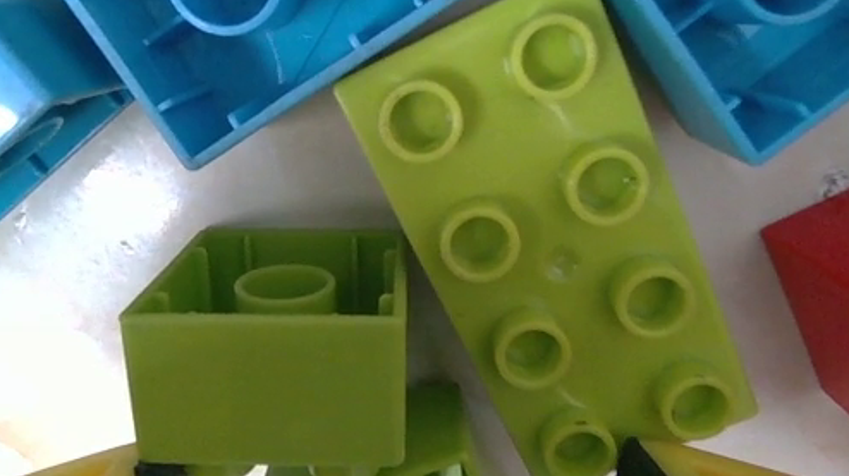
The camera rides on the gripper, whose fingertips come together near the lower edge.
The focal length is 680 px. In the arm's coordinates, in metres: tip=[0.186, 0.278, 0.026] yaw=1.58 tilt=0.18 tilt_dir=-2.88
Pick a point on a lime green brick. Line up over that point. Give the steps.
Lime green brick: at (506, 134)
Spot straight below the gripper: (401, 474)
Offset right in the picture ≈ 0.012 m
Offset up in the picture ≈ 0.047 m
Picture right, in the arm's axes = (cos(yaw), sin(yaw)) = (cos(1.58), sin(1.58)) = (-0.009, 1.000)
Picture up, in the arm's axes = (-sin(yaw), cos(yaw)) = (-1.000, -0.009)
Move = offset right × picture right + offset up × picture up = 0.012 × (-0.009, 1.000) + 0.047 × (-1.000, -0.009) = (-0.047, 0.012) m
Goal = tip + move = (0.186, 0.278) + (-0.047, 0.012) = (0.139, 0.290) m
Distance to move = √((-0.047)² + 0.012²) = 0.049 m
Lined up to begin with (within 0.02 m)? 0.049 ≥ 0.02, so no
